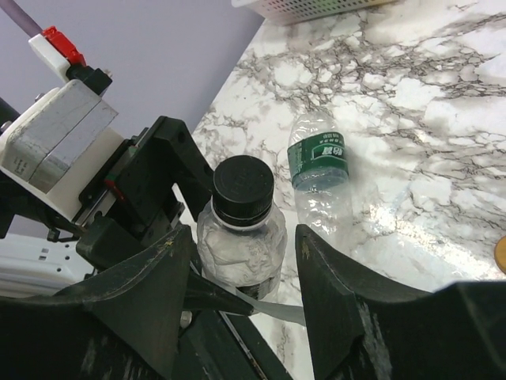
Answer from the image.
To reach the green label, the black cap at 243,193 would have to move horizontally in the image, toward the right.
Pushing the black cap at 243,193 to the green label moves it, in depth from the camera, farther
